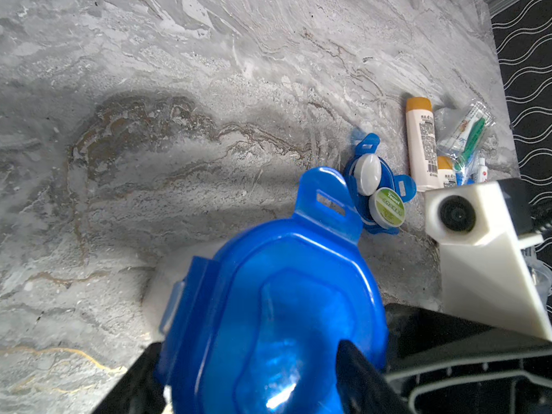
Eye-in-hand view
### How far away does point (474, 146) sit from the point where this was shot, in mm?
392 millimetres

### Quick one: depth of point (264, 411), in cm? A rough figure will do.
9 centimetres

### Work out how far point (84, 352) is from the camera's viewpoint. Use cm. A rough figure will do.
16 centimetres

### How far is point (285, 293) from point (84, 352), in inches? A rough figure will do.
6 inches

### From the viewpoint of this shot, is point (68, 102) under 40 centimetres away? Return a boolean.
true

